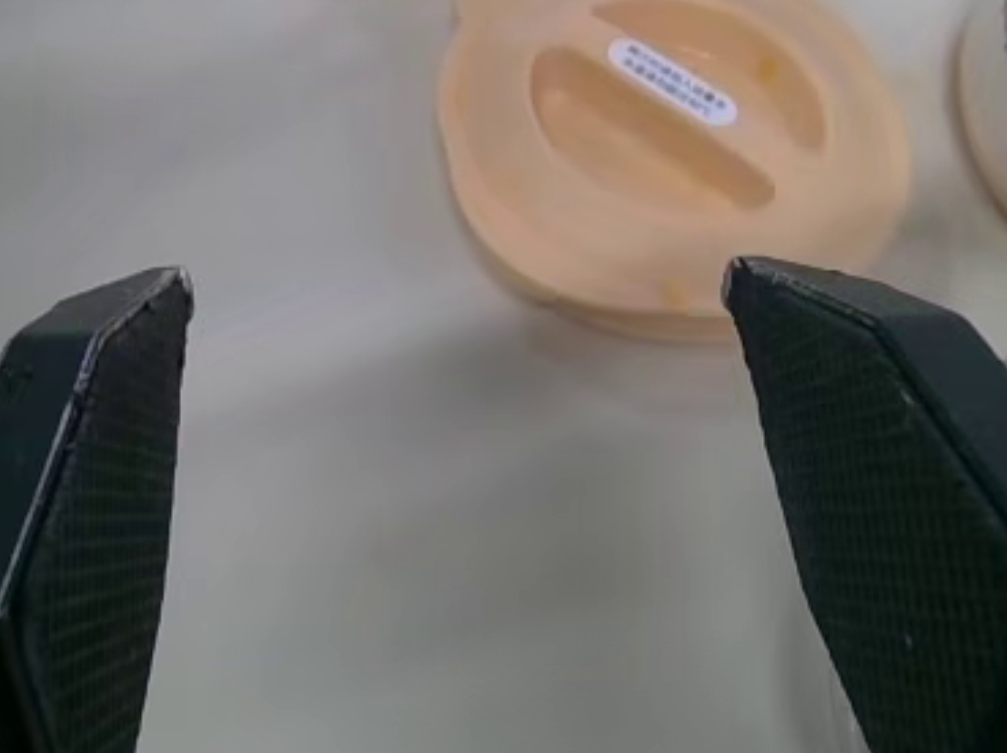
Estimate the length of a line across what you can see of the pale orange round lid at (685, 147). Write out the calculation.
Physical size: about 12.2 cm
Edge pixels: (446, 147), (907, 147)
Size in the image = 907 - 446 = 461 px
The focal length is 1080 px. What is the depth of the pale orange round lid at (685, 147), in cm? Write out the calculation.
Distance from the camera = focal length * physical size / size in the image = 1080 * 12.2 / 461 = 28.6 cm
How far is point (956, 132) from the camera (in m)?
0.318
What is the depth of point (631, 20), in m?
0.303
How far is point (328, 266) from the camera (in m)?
0.281
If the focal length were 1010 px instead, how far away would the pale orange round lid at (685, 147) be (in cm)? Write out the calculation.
Distance from the camera = focal length * physical size / size in the image = 1010 * 12.2 / 461 = 26.7 cm
